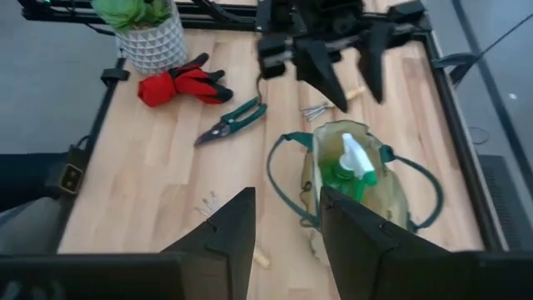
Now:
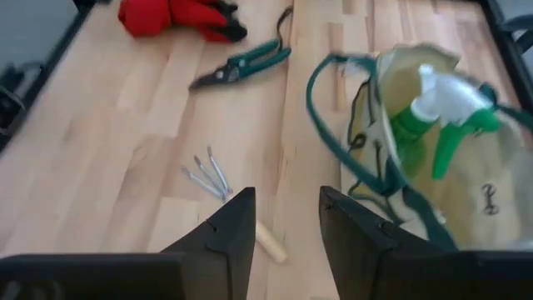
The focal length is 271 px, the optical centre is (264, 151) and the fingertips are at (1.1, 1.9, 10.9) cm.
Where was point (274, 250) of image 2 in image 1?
[261, 260]
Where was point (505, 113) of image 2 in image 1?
[402, 162]
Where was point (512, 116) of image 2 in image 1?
[407, 163]
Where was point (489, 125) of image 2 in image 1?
[372, 182]
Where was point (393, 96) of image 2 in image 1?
[330, 152]
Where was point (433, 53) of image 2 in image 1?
[354, 123]
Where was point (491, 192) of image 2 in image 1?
[390, 216]
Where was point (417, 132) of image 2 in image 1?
[347, 176]
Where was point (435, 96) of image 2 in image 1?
[350, 156]
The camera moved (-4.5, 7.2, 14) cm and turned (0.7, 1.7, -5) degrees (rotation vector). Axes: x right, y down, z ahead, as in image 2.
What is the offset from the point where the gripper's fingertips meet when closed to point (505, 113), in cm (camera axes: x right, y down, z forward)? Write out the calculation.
Same point in image 1: (402, 162)
Lens distortion: small
Corrected for the turn = (402, 162) rotated by (-0.7, -1.7, 5) degrees = (391, 177)
Disparity in x = 391 - 505 = -114 px
Pixels from centre = 391 - 264 = 127 px
Depth = (focal length * move right - pixels from centre * move ahead) / disparity = (271 * (-4.5) - 127 * 14) / (-114) = (-1219.5 - 1778) / (-114) = -2997.5 / (-114) = 26.3 cm
Right of the camera ~ 23.8 cm
Down from the camera ~ -3.7 cm
From the fingertips = (right, down, depth) - fingertips = (23.8, -3.7, 26.3) - (1.1, 1.9, 10.9) = (22.7, -5.6, 15.4) cm
Would closing now pinch that exact spot? no
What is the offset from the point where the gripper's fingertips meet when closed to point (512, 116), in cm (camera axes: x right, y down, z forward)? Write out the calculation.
Same point in image 1: (407, 163)
Lens distortion: small
Corrected for the turn = (407, 163) rotated by (-0.7, -1.7, 5) degrees = (395, 178)
Disparity in x = 395 - 512 = -117 px
Pixels from centre = 395 - 264 = 131 px
Depth = (focal length * move right - pixels from centre * move ahead) / disparity = (271 * (-4.5) - 131 * 14) / (-117) = (-1219.5 - 1834) / (-117) = -3053.5 / (-117) = 26.1 cm
Right of the camera ~ 24.3 cm
Down from the camera ~ -3.4 cm
From the fingertips = (right, down, depth) - fingertips = (24.3, -3.4, 26.1) - (1.1, 1.9, 10.9) = (23.2, -5.3, 15.2) cm
Would closing now pinch that exact spot? no
